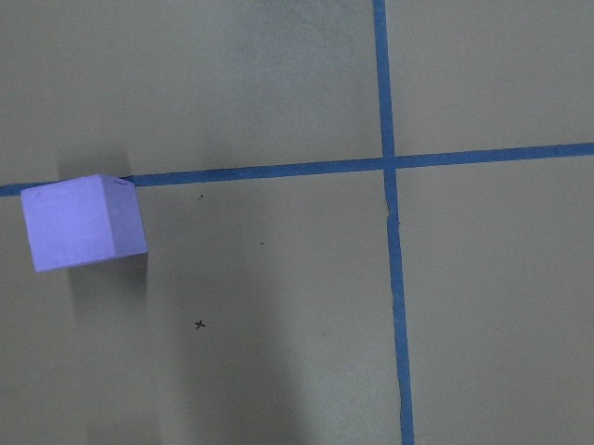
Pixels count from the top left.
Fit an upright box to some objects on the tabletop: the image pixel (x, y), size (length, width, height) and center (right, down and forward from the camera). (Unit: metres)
- purple cube: [82, 221]; [0.063, 0.060, 0.058]; [-0.158, 0.001, 0.330] m

